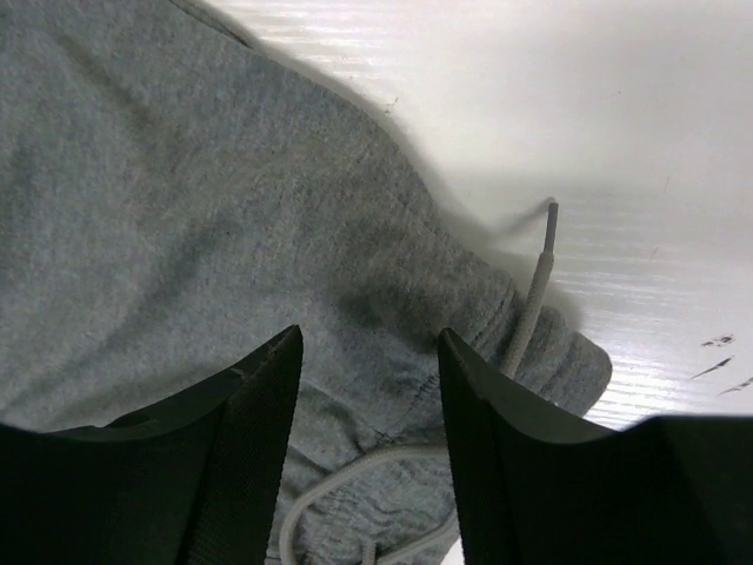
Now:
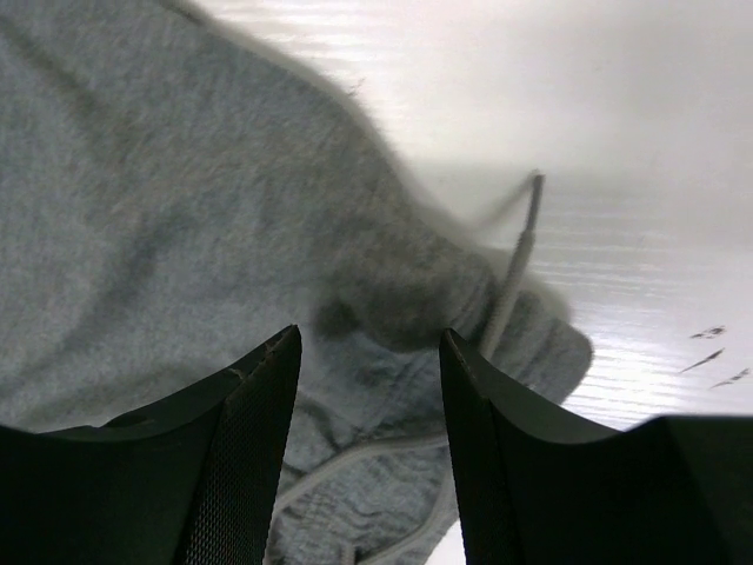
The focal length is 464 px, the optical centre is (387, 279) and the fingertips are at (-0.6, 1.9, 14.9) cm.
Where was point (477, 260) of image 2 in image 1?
[502, 275]
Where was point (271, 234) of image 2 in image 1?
[308, 241]
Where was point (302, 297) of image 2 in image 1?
[334, 303]
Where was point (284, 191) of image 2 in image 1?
[322, 200]
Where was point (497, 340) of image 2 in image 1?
[521, 354]
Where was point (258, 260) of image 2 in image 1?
[295, 265]
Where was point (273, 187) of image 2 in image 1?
[312, 197]
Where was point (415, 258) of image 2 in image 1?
[444, 269]
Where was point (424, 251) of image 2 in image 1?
[451, 263]
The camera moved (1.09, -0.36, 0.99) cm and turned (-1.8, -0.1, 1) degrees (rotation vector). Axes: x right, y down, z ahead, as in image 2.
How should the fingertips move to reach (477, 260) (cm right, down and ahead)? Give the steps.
In image 1: (502, 275)
Lens distortion: small
Without the rotation = (502, 275) rotated by (1.8, 0.1, -1) degrees = (503, 258)
Parallax in x = 503 - 477 = 26 px
Pixels from centre = 503 - 387 = 116 px
Depth = (focal length * move right - pixels from centre * move ahead) / parallax = (464 * 1.09 - 116 * 0.99) / 26 = (505.76 - 114.84) / 26 = 390.92 / 26 = 15.0 cm
Right of the camera = (x - centre x) * depth / focal length = (477 - 387) * 15.0 / 464 = 2.9 cm
Down from the camera = (y - centre y) * depth / focal length = (260 - 279) * 15.0 / 464 = -0.6 cm
From the fingertips = (right, down, depth) - fingertips = (2.9, -0.6, 15.0) - (-0.6, 1.9, 14.9) = (3.5, -2.5, 0.1) cm
Would closing now pinch that exact spot? no
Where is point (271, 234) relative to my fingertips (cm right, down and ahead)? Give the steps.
In image 1: (308, 241)
Lens distortion: small
Without the rotation = (308, 241) rotated by (1.8, 0.1, -1) degrees = (308, 228)
Parallax in x = 308 - 271 = 37 px
Pixels from centre = 308 - 387 = -79 px
Depth = (focal length * move right - pixels from centre * move ahead) / parallax = (464 * 1.09 - (-79) * 0.99) / 37 = (505.76 - (-78.21)) / 37 = 583.97 / 37 = 15.8 cm
Right of the camera = (x - centre x) * depth / focal length = (271 - 387) * 15.8 / 464 = -4.0 cm
Down from the camera = (y - centre y) * depth / focal length = (234 - 279) * 15.8 / 464 = -1.5 cm
From the fingertips = (right, down, depth) - fingertips = (-4.0, -1.5, 15.8) - (-0.6, 1.9, 14.9) = (-3.4, -3.4, 0.9) cm
Would closing now pinch that exact spot? no
